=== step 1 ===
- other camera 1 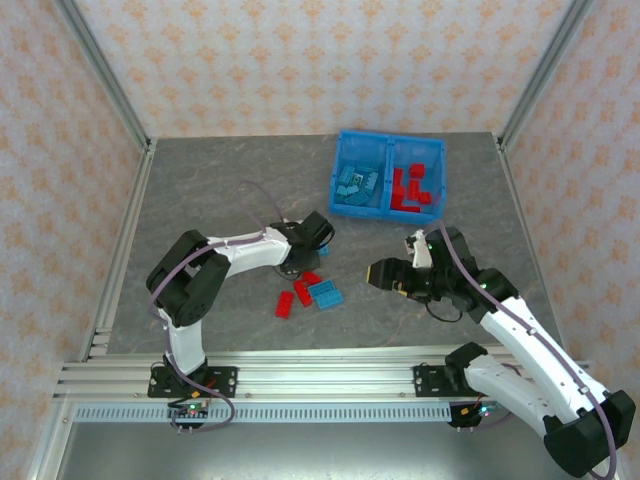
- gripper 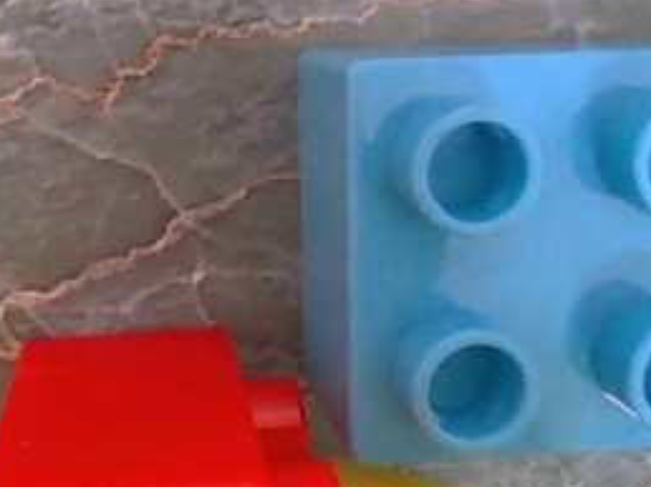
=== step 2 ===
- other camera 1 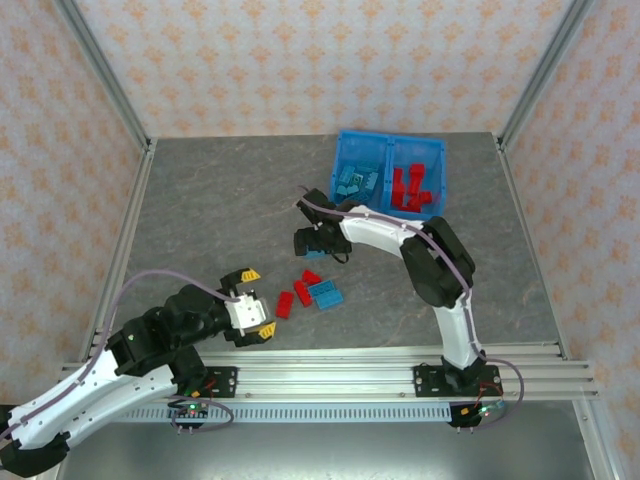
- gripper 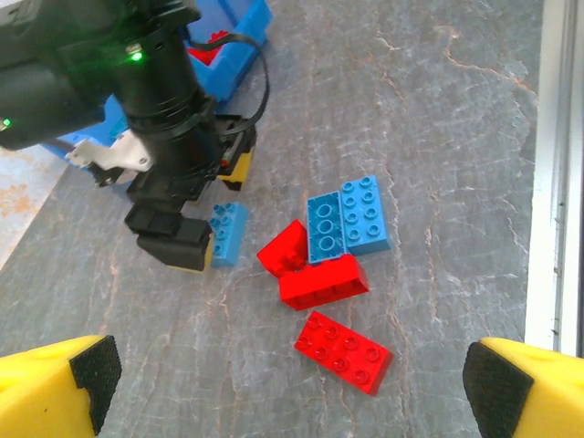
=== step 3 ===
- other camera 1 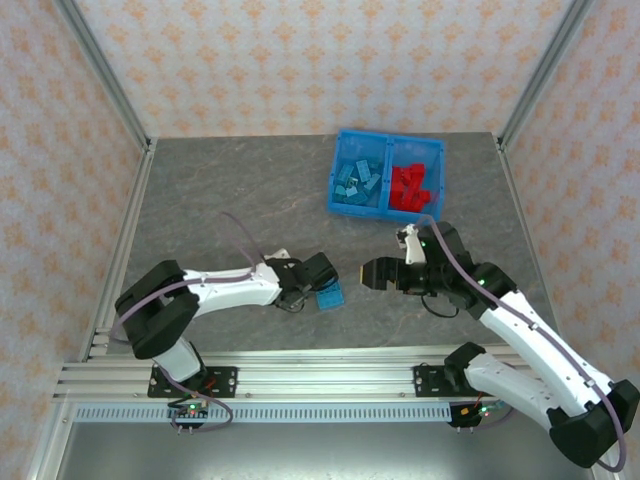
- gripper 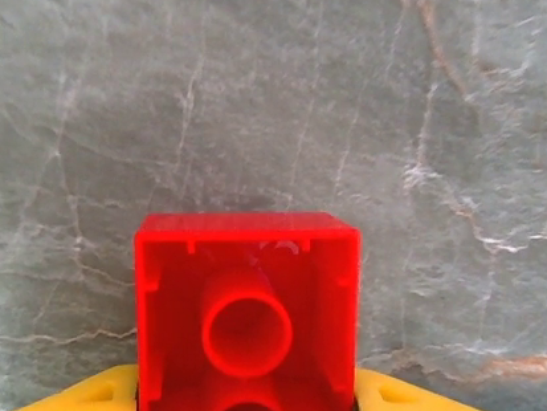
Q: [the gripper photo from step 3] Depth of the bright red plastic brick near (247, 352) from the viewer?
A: 0.080 m, roughly.
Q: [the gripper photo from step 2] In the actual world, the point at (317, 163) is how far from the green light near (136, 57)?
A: ~0.206 m
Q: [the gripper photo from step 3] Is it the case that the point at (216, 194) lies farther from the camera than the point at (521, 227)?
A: nope
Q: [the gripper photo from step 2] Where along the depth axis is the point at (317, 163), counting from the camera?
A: That's 0.373 m.
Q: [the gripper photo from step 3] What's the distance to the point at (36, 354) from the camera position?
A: Estimated at 0.096 m.
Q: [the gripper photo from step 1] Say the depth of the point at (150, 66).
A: Its depth is about 0.088 m.
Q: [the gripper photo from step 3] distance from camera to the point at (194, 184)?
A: That's 0.101 m.
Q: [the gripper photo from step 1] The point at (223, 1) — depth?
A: It's 0.088 m away.
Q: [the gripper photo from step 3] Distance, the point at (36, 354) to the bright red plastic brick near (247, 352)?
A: Estimated: 0.044 m.
